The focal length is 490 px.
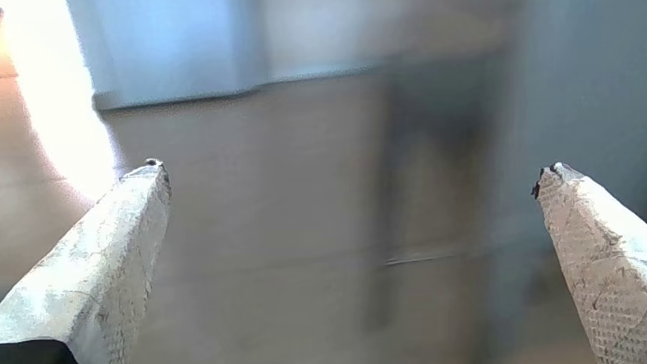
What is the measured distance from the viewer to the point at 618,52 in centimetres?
33.8

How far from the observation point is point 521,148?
0.37 metres

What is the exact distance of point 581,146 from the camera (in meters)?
0.37

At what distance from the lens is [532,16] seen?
322mm

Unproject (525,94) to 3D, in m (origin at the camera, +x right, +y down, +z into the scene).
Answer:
(0.141, -0.061, 0.347)

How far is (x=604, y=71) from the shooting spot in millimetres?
344

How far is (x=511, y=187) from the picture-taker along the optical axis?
1.272ft

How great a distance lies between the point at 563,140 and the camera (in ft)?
1.21

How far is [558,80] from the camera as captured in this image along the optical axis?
1.126ft

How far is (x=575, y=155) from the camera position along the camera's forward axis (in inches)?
14.86
